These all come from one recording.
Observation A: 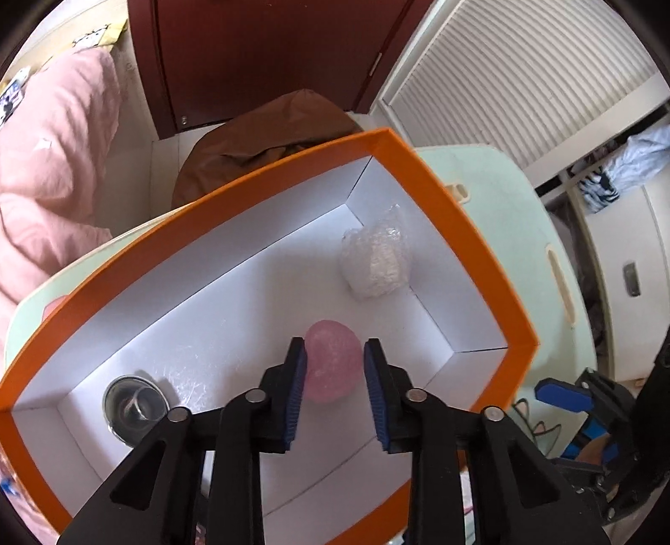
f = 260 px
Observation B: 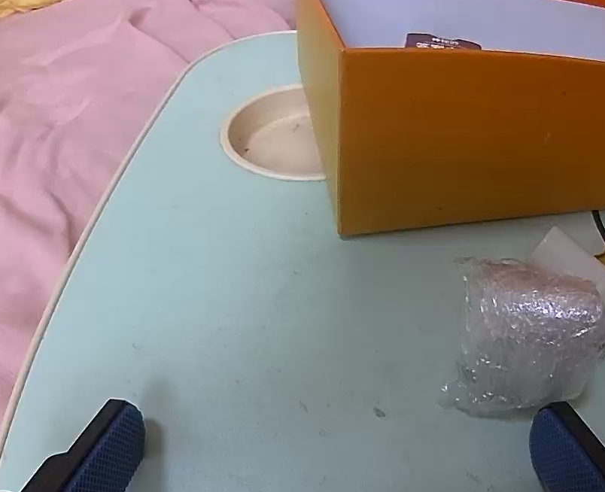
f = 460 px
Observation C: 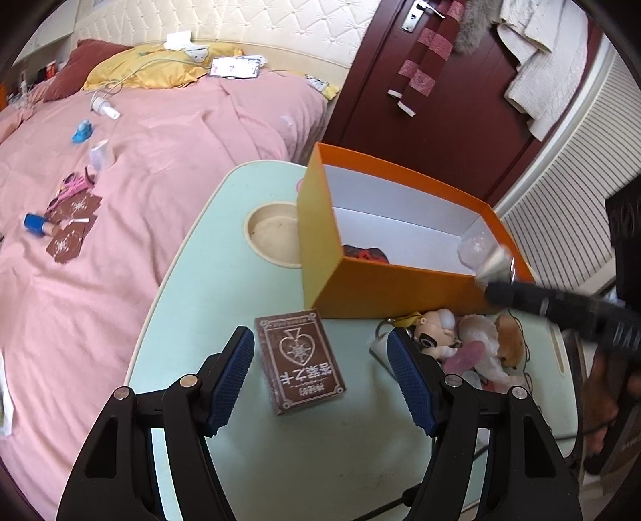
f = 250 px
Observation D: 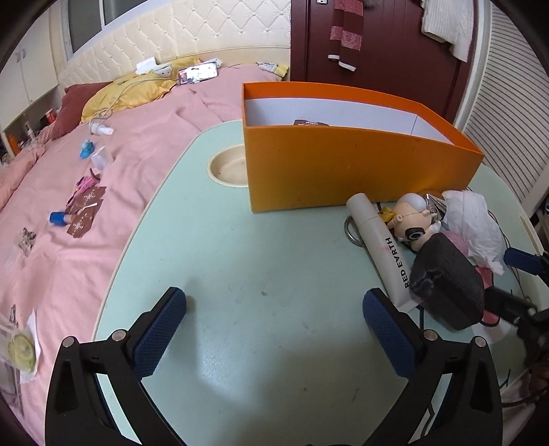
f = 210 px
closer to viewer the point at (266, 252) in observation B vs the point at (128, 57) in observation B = point at (266, 252) in observation B
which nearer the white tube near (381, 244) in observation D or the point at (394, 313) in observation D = point at (394, 313) in observation D
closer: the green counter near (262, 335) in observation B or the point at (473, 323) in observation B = point at (473, 323) in observation B
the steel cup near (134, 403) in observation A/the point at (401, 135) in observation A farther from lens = point at (401, 135) in observation A
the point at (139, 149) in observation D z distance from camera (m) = 0.34
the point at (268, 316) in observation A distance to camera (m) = 0.13
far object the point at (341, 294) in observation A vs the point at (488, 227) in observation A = point at (488, 227) in observation A
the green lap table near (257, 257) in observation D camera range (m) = 0.13
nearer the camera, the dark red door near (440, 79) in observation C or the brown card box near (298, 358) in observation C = brown card box
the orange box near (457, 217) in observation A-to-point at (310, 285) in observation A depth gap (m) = 0.04
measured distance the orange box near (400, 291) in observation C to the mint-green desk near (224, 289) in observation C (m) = 0.12
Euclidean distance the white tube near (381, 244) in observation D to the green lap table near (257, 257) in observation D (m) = 0.08
